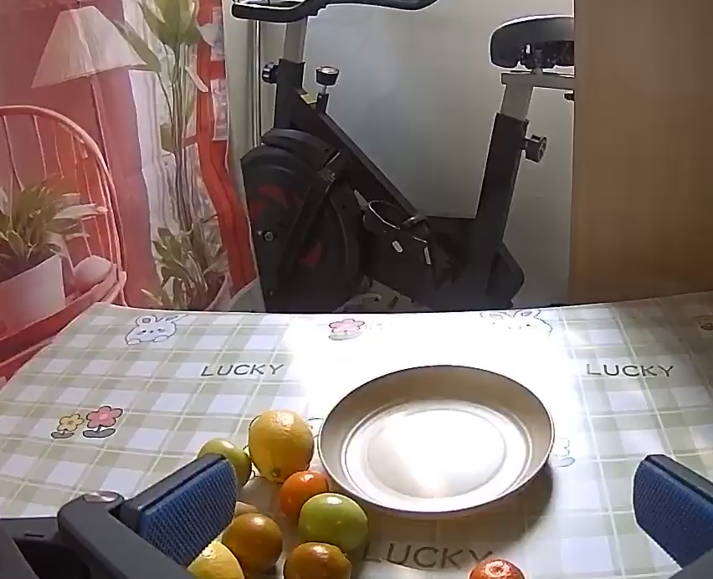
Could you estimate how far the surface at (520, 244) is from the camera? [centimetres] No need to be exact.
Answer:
approx. 158 centimetres
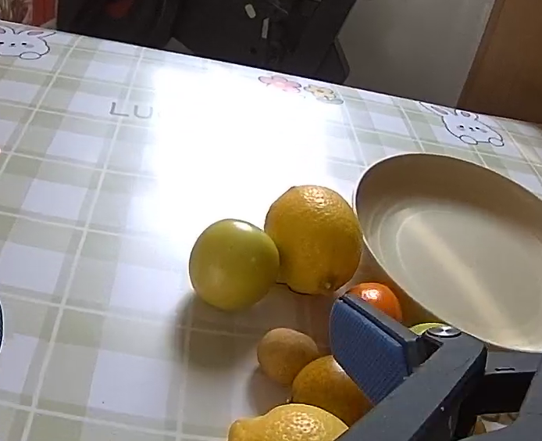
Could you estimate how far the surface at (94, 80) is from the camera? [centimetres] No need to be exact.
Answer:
approx. 47 centimetres
